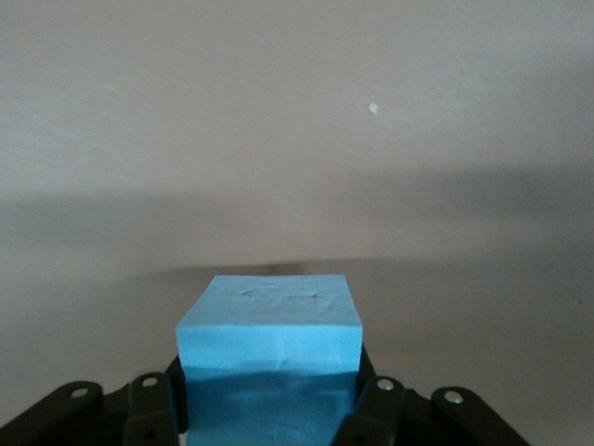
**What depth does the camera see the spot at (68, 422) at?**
Roughly 3.7 in.

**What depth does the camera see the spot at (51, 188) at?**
Roughly 8.0 in.

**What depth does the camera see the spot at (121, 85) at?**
Roughly 7.8 in.

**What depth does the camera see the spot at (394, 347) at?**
Roughly 9.0 in.

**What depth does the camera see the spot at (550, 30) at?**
Roughly 8.0 in.

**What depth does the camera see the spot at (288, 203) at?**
Roughly 8.3 in.

